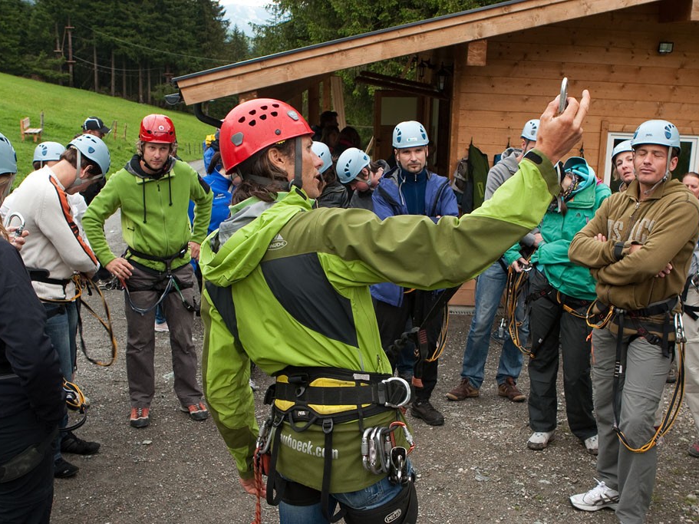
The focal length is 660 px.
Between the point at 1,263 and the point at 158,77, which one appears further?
the point at 158,77

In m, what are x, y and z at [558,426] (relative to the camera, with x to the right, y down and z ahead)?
(1.81, 1.43, 5.68)

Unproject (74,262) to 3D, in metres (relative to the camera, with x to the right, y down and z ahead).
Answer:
(-1.96, 0.00, 4.71)

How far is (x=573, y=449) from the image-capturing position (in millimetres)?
5213

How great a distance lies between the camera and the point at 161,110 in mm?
63051

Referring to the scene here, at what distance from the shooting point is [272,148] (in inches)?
94.4

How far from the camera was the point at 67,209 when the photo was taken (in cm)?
467

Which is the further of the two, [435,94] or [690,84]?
[435,94]

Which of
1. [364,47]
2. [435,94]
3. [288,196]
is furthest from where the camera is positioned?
[435,94]

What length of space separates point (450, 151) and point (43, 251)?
639 cm

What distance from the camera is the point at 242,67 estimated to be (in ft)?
25.6

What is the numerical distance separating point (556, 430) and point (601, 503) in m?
1.28

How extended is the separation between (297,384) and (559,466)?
334cm

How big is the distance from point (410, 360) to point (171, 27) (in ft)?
255

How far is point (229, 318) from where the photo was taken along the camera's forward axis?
7.90ft

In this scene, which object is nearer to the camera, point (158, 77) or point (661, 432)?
point (661, 432)

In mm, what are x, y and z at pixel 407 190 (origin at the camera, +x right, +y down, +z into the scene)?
(507, -628, 5778)

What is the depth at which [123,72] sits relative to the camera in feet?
244

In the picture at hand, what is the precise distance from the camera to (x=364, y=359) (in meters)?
2.32

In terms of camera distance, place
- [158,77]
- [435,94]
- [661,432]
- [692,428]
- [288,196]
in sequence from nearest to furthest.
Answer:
1. [288,196]
2. [661,432]
3. [692,428]
4. [435,94]
5. [158,77]

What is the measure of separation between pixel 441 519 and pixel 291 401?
2389mm

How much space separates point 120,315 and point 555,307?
6167 millimetres

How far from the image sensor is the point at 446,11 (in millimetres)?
20614
